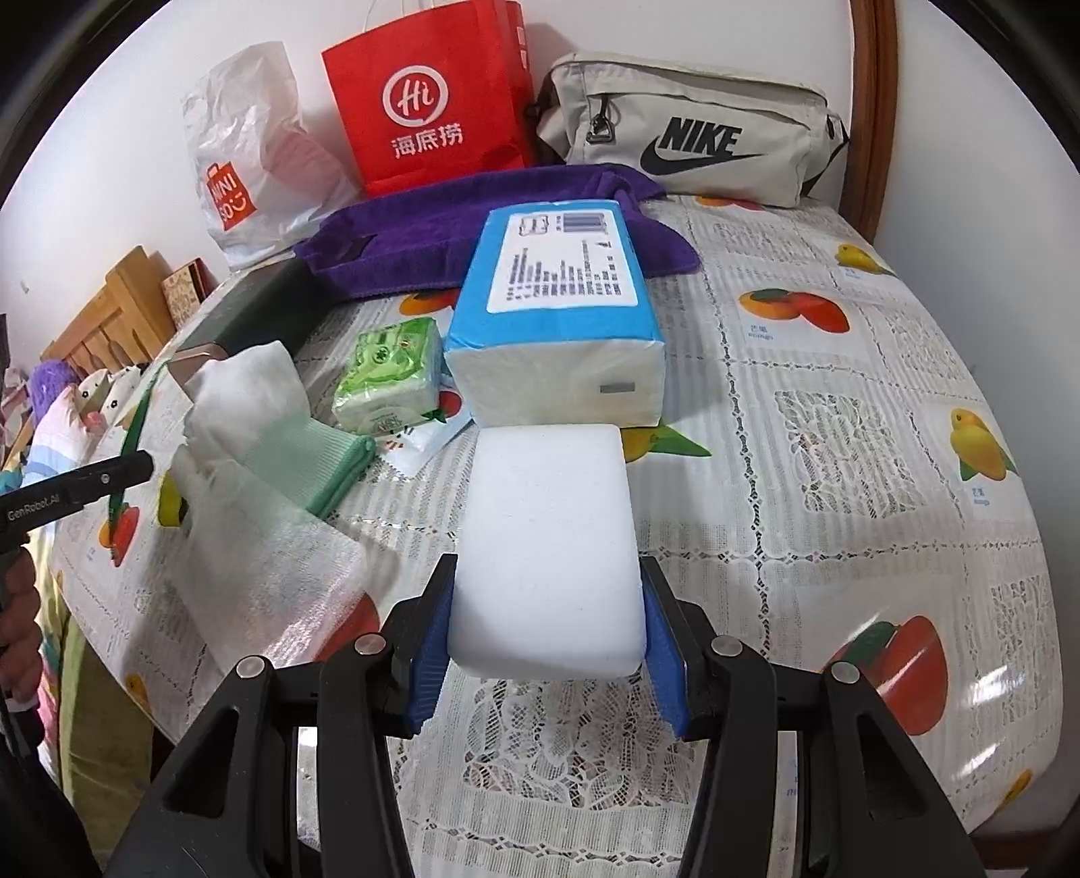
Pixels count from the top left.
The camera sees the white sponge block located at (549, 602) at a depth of 10.1 cm.
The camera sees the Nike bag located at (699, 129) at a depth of 32.2 cm.
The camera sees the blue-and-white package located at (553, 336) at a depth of 15.5 cm.
